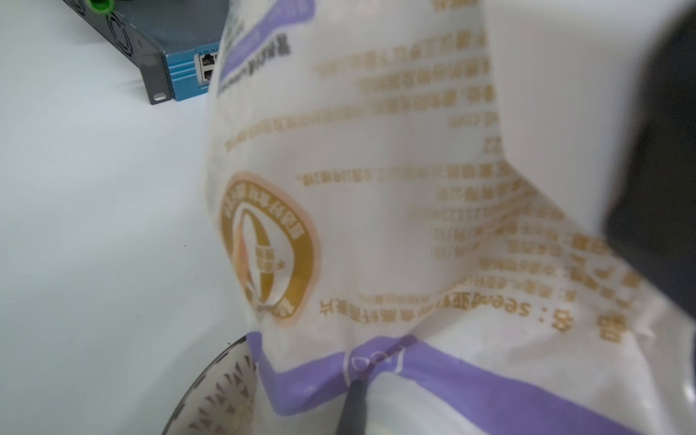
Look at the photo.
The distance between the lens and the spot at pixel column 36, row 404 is 150 mm.
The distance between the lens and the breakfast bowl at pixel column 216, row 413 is 128 mm.
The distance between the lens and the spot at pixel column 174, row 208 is 229 mm.
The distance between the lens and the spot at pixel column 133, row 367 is 167 mm.
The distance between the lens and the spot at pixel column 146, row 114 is 279 mm.
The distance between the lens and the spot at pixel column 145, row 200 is 228 mm.
